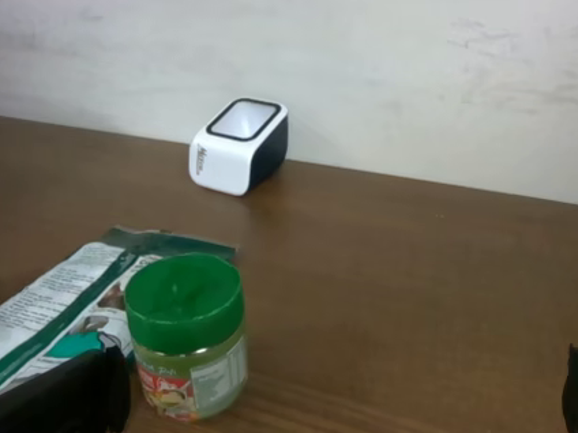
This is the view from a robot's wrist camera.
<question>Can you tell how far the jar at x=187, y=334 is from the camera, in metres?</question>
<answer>0.244 m</answer>
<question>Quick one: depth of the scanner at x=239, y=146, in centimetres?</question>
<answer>53.9 cm</answer>
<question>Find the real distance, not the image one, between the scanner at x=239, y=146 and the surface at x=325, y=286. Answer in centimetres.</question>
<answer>22.2 cm</answer>
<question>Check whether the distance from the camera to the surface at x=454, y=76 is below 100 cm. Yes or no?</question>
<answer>yes</answer>
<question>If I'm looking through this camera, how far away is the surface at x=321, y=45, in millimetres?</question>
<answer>579 mm</answer>
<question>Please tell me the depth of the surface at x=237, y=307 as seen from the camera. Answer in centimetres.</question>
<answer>26.1 cm</answer>
